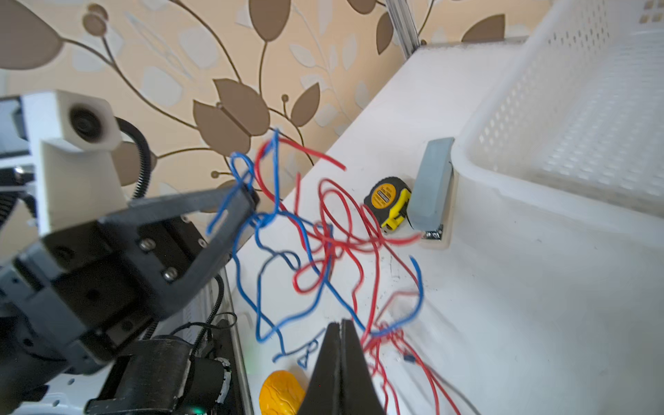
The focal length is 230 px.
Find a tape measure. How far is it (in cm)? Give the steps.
Pixel: (386, 201)
Edge pixels: (377, 183), (403, 220)
Apparent size = sqrt((403 - 377)**2 + (220 - 183)**2) = 45 px
Physical size ~ 6.7 cm
Distance = focal length * physical size / apparent size = 230 * 6.7 / 45 = 34.2 cm
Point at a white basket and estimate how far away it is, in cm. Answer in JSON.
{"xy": [561, 140], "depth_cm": 28.3}
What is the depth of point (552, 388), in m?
0.19
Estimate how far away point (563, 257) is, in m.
0.23
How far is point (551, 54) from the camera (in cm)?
26.3
